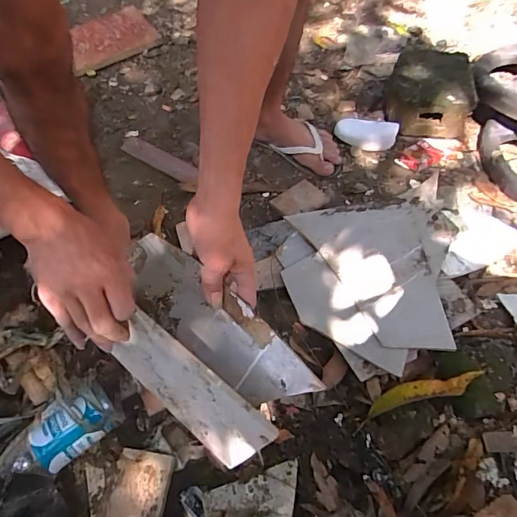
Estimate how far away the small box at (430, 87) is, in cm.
101.6
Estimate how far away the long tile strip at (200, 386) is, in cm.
47.2
